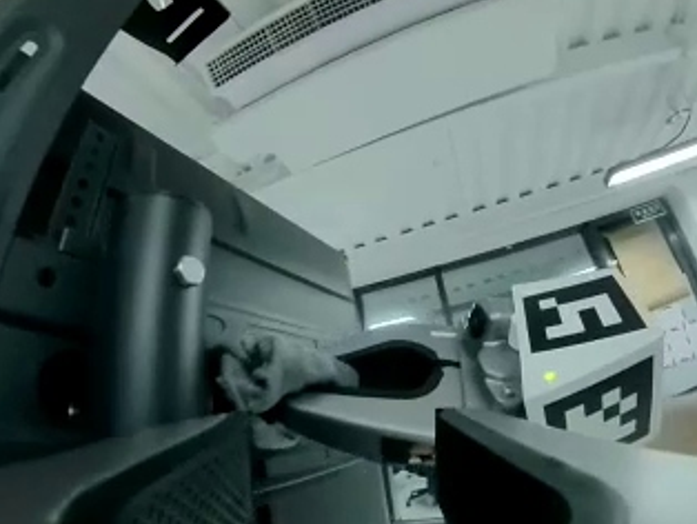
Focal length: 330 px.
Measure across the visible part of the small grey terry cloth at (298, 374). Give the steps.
True size: about 7.6 cm
Endpoints: (220, 374), (356, 374)
Apparent size = 356 - 220 = 136 px
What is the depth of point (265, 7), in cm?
123.6
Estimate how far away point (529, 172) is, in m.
2.648
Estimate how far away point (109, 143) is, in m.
0.231
